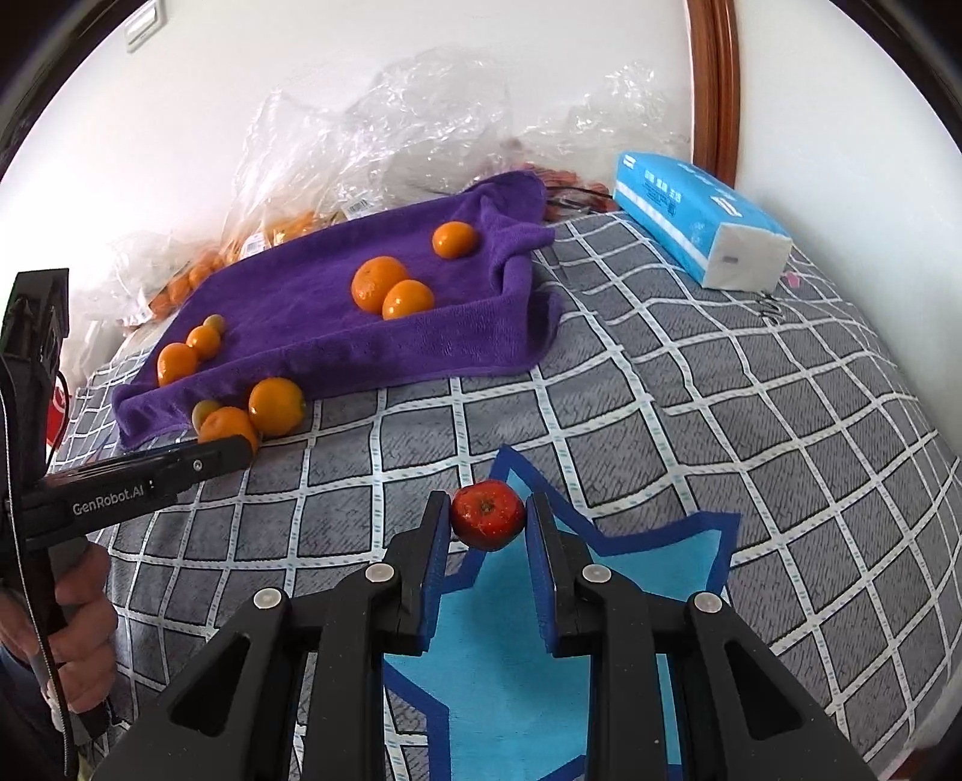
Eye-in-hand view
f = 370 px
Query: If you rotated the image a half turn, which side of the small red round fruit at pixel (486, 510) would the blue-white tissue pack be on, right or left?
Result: left
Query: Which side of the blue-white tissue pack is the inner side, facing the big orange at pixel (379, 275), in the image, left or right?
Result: left
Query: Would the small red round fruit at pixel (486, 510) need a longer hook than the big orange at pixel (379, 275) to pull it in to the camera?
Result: no
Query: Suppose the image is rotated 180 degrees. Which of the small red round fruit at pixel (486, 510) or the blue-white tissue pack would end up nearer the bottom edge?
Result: the blue-white tissue pack
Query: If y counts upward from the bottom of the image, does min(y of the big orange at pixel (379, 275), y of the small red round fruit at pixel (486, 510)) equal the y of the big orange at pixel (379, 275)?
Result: no
